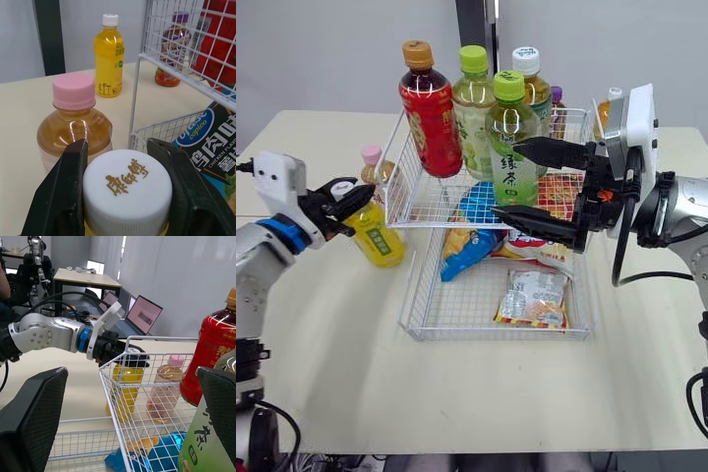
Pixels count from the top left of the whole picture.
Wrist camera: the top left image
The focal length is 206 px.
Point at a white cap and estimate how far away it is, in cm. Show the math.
Location: (128, 196)
Endpoints: (84, 199), (171, 199)
Apparent size = 171 - 84 = 87 px
Physical size ≈ 2.8 cm
Distance from the camera = focal length × physical size / apparent size = 206 × 2.8 / 87 = 6.6 cm
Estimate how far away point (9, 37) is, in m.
0.60
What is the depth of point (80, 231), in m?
0.06
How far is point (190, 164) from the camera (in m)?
0.07
